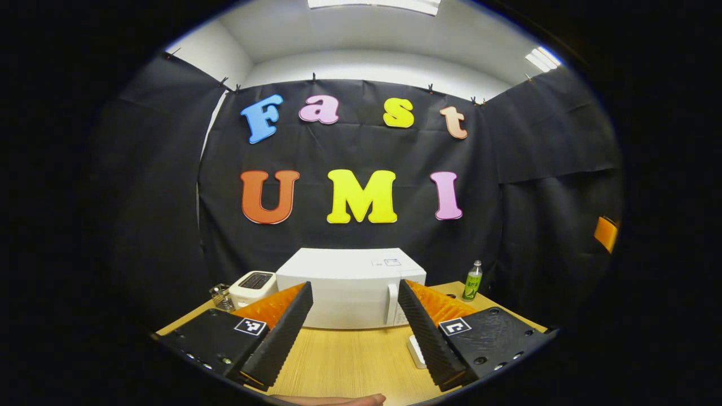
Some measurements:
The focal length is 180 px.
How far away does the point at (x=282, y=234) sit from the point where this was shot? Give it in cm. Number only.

77.3

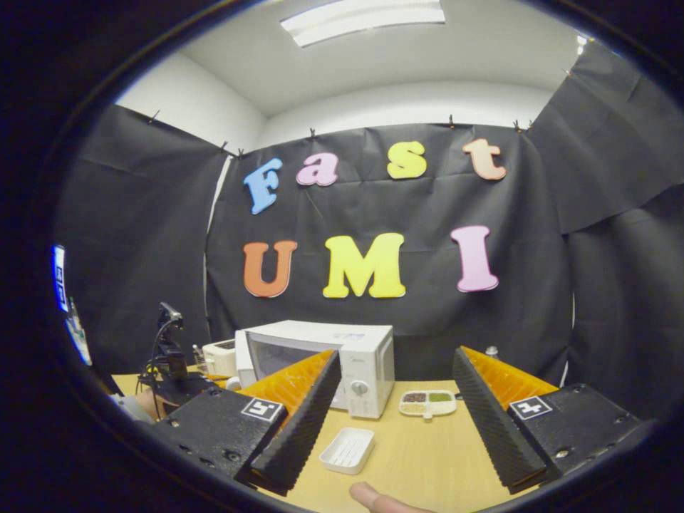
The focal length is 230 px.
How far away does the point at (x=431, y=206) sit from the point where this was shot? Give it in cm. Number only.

94.3

